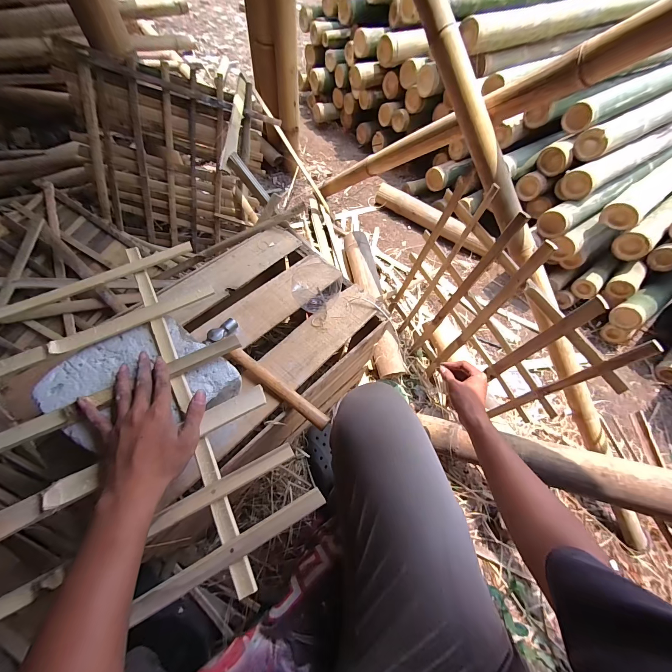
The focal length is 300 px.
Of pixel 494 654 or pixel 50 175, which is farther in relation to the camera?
pixel 50 175

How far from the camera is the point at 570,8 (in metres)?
1.135

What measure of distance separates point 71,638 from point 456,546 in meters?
0.363

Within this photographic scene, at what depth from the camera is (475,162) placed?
58.1 centimetres

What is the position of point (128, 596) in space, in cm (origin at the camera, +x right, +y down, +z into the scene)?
(-18.8, 23.5, 26.8)

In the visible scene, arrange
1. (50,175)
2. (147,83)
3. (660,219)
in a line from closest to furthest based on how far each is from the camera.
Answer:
(147,83) < (660,219) < (50,175)

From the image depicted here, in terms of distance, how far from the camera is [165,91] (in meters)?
0.814

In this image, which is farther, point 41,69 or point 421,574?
point 41,69

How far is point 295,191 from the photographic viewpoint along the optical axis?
1301 mm

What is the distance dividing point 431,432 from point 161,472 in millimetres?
624

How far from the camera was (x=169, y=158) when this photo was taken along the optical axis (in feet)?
2.969

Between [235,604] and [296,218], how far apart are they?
1.183 m

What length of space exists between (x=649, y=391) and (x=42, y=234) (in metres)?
1.884

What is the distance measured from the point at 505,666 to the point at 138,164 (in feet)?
4.398

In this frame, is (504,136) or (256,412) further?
(504,136)

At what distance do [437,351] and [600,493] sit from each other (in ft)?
1.559

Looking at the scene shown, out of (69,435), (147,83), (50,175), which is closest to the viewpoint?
(69,435)

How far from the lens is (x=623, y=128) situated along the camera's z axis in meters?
0.936

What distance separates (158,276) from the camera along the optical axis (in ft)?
2.787

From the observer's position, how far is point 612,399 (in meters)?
0.993

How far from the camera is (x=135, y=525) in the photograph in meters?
0.294

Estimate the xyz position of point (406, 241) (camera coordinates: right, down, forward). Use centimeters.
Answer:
(29.6, -39.6, 124.5)

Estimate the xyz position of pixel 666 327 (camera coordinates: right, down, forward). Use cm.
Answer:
(118.7, -2.9, 106.7)
